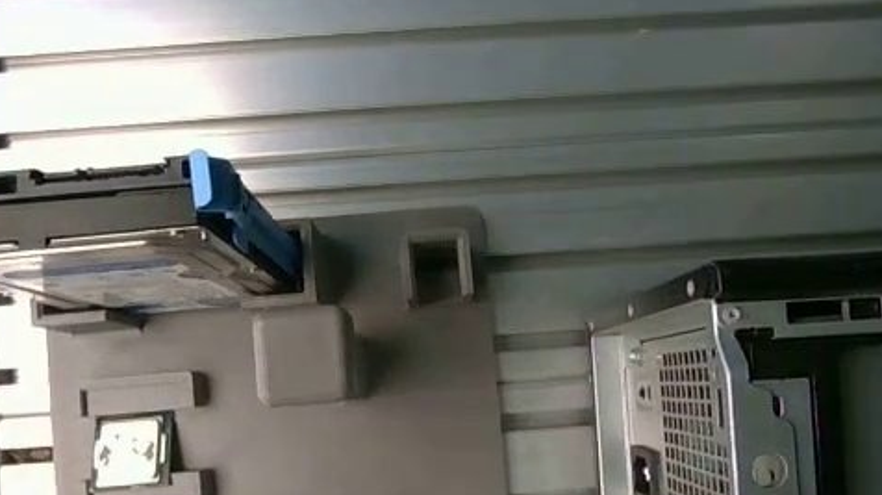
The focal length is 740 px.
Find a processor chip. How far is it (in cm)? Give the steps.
Position in the image: (130, 453)
Edge pixels: (93, 452), (167, 452)
Size in the image = 167 − 93 = 74 px
Actual size ≈ 3.5 cm
Depth = focal length × actual size / size in the image = 740 × 3.5 / 74 = 35.0 cm
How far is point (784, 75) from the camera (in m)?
0.375
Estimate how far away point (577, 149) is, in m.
0.372
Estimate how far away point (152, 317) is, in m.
0.357
